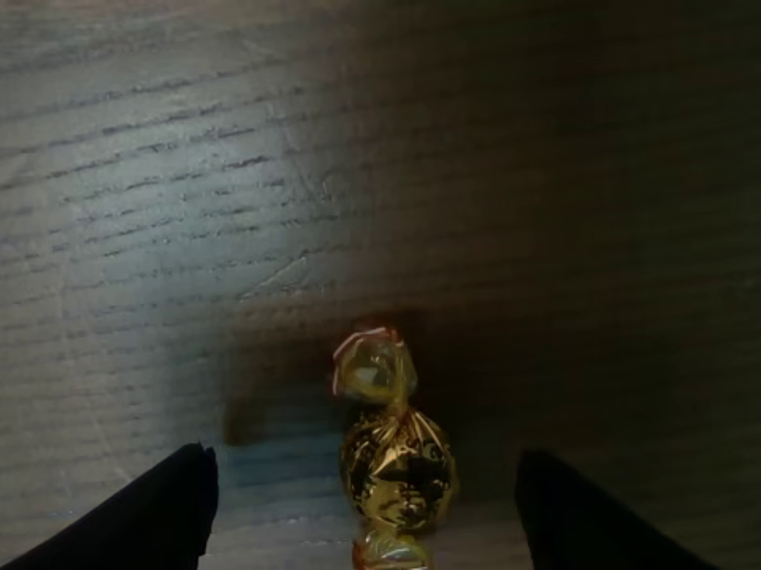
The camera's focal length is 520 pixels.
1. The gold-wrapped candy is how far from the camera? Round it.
Depth: 0.09m.
